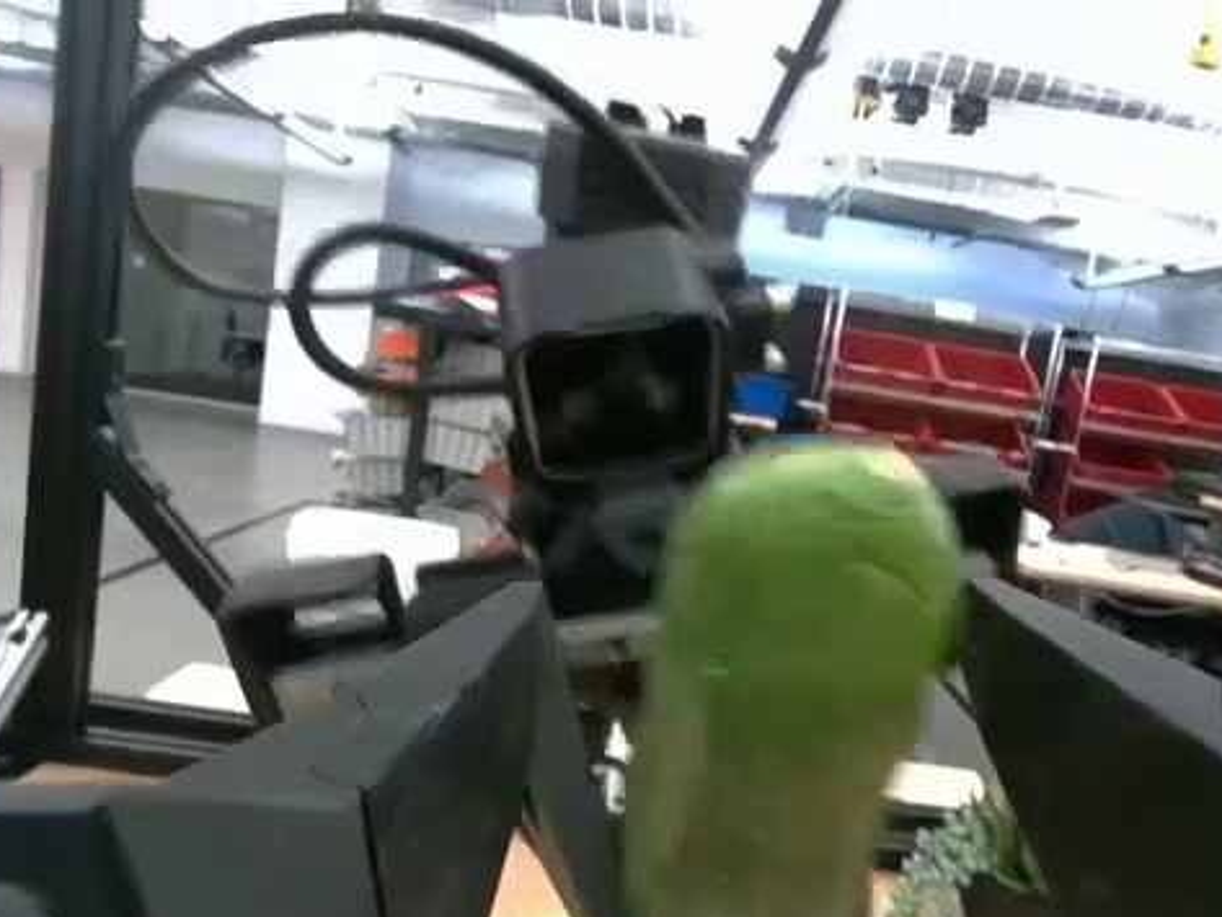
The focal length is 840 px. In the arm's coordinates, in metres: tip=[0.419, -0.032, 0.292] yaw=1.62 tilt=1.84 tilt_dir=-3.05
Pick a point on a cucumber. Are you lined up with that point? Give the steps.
Cucumber: pixel (812, 566)
Going straight down, the gripper lands at: (714, 825)
Gap right in the picture ≈ 0.003 m
Gap up in the picture ≈ -0.016 m (measured in the arm's xy plane; from this camera angle, the point appears above the landing spot)
Picture right, in the arm's axes = (cos(yaw), sin(yaw)) = (cos(1.62), sin(1.62)) = (-0.049, 0.999)
Picture up, in the arm's axes = (-sin(yaw), cos(yaw)) = (-0.999, -0.049)
Move = gap right × picture right + gap up × picture up = 0.003 × (-0.049, 0.999) + (-0.016) × (-0.999, -0.049) = (0.016, 0.004) m
Goal = tip + move = (0.419, -0.032) + (0.016, 0.004) = (0.435, -0.028) m
Length of the move = √(0.016² + 0.004²) = 0.016 m
Lined up (within 0.02 m)? 0.016 < 0.02, so yes
